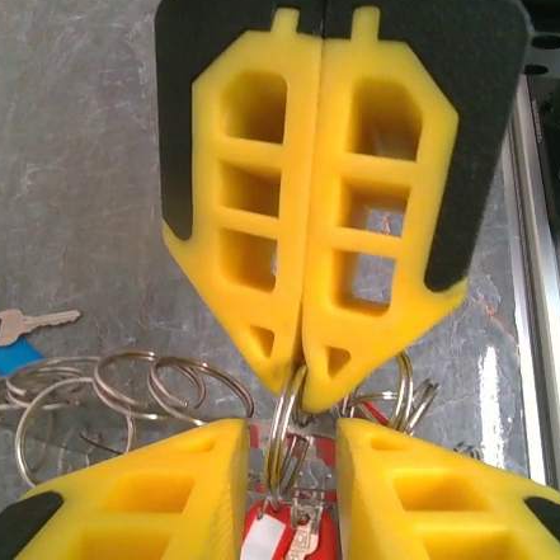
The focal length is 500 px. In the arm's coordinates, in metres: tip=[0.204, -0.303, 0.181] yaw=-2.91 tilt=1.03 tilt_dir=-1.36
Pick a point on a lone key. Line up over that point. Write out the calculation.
Lone key: at (12, 326)
Where the gripper would land: (288, 524)
Error right in the image ≈ -0.160 m
Error up in the image ≈ 0.101 m
Image right, in the arm's axes = (cos(yaw), sin(yaw)) = (cos(-2.91), sin(-2.91)) = (-0.973, -0.230)
Image up, in the arm's axes = (-sin(yaw), cos(yaw)) = (0.230, -0.973)
Move = error right × image right + error up × image up = -0.160 × (-0.973, -0.230) + 0.101 × (0.230, -0.973) = (0.179, -0.061) m
New position = tip + move = (0.204, -0.303) + (0.179, -0.061) = (0.383, -0.364) m
Distance to move = √(0.179² + (-0.061)²) = 0.189 m
Lined up to begin with (within 0.02 m)? 0.189 ≥ 0.02, so no
